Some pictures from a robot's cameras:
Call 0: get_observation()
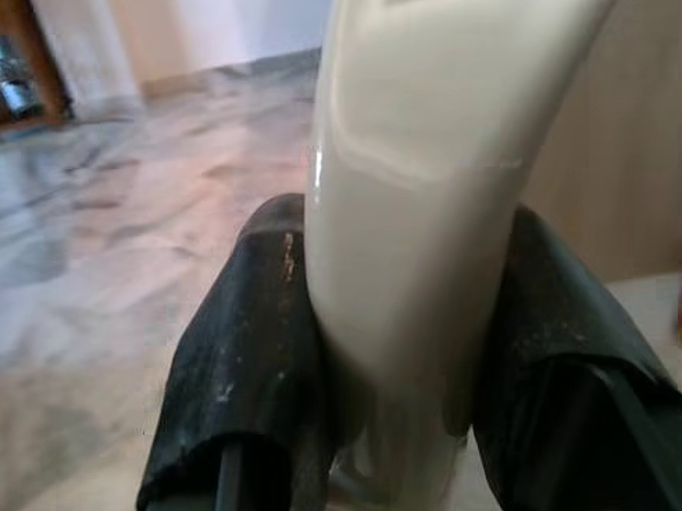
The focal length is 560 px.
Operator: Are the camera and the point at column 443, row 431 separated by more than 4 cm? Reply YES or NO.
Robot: YES.
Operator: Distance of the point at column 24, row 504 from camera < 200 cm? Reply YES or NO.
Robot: YES.
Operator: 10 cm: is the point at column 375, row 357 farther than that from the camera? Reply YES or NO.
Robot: NO.
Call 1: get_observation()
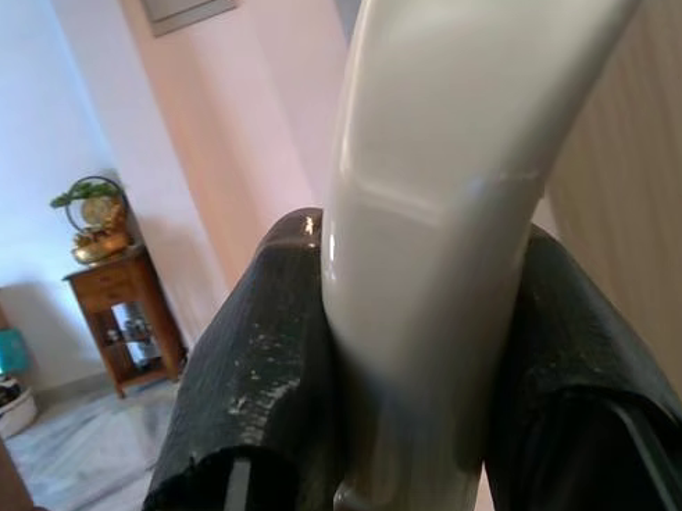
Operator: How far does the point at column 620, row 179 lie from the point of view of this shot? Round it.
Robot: ~90 cm.
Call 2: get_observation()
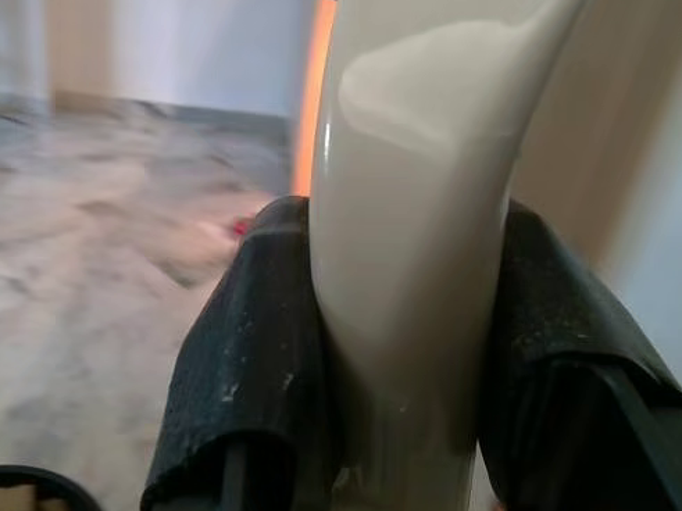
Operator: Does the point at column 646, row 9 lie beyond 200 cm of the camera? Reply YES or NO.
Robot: NO.
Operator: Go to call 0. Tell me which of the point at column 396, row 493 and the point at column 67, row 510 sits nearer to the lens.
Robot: The point at column 396, row 493.
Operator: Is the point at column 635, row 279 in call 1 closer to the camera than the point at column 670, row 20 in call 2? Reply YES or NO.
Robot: NO.
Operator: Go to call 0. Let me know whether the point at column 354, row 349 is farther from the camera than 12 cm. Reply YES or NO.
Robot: NO.
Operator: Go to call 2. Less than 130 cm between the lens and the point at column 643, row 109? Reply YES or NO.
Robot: YES.
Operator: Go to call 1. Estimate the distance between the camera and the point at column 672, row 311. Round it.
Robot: ~97 cm.
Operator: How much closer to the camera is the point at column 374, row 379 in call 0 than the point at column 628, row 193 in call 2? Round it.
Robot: 84 cm.
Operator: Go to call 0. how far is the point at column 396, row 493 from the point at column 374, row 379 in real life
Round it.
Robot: ~2 cm.
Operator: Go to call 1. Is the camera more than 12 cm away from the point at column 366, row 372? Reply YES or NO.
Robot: NO.
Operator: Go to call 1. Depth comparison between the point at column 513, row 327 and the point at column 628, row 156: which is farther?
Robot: The point at column 628, row 156.
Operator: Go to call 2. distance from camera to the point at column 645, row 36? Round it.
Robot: ~81 cm.
